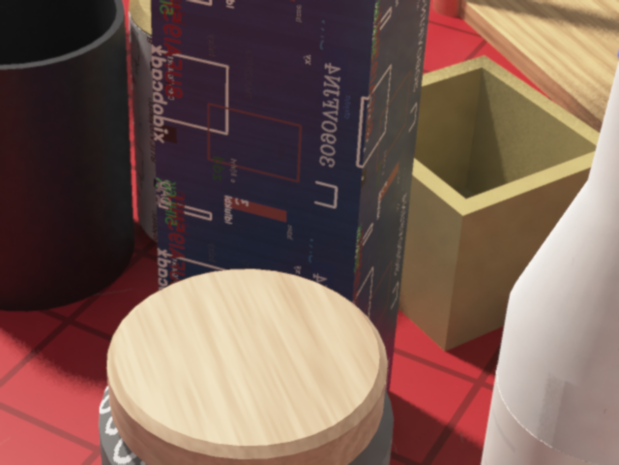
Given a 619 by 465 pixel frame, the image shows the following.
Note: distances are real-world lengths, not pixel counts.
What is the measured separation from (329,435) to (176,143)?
0.15 metres

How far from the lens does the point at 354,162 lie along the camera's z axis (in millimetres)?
398

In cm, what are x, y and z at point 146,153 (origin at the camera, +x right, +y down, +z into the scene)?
(-6.8, -3.3, 56.8)

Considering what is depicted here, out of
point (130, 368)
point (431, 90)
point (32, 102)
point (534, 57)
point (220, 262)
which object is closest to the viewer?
point (130, 368)

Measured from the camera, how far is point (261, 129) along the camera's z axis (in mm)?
403

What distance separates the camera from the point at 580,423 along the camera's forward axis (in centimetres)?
33.7

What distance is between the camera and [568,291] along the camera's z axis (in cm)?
33.0

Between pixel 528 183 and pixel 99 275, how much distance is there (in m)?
0.18

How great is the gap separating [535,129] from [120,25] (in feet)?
0.60

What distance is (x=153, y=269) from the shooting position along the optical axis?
1.912 feet

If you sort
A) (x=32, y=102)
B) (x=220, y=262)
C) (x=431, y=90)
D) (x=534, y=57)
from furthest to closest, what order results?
(x=534, y=57)
(x=431, y=90)
(x=32, y=102)
(x=220, y=262)

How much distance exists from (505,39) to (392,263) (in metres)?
0.30

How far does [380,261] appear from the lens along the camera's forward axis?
1.488ft

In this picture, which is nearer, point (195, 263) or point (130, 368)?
point (130, 368)

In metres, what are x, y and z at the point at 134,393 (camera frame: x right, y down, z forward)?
(-0.039, 0.036, 0.302)

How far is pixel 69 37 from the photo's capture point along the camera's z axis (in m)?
0.57

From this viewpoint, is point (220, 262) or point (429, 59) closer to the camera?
point (220, 262)

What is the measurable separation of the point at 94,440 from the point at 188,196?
0.12 m

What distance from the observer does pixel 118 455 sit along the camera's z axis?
31.2 centimetres

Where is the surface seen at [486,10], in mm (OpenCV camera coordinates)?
(100, -125, 765)

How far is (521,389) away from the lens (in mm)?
348

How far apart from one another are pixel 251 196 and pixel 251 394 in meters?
0.12
